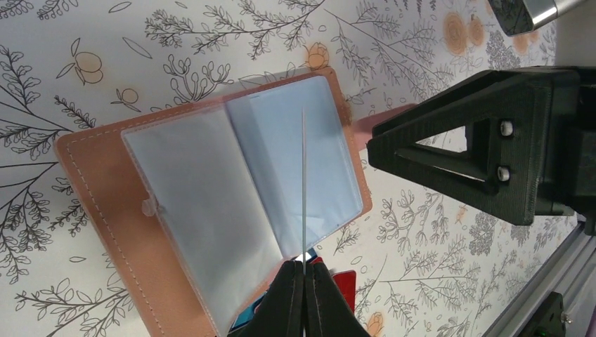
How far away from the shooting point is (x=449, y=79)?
0.286m

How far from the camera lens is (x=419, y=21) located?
0.851 ft

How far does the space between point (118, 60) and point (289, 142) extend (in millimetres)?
93

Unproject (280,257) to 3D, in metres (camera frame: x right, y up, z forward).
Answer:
(-0.011, -0.052, 0.175)

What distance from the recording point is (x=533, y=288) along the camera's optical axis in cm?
40.2

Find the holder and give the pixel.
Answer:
[176, 211]

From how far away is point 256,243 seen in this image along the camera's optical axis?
158mm

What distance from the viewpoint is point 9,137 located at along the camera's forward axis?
0.118m

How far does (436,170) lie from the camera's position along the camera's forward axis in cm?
15.7

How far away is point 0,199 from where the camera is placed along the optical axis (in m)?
0.117

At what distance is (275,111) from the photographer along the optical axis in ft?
0.558

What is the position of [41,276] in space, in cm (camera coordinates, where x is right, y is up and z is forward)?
(-10.6, -4.5, 12.4)

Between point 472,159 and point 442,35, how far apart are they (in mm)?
164

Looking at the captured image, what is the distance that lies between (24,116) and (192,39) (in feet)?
0.261

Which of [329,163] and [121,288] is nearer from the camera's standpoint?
[121,288]

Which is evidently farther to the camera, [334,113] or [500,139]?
[334,113]

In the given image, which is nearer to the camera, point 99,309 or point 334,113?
point 99,309

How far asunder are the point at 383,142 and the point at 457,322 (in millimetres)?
245
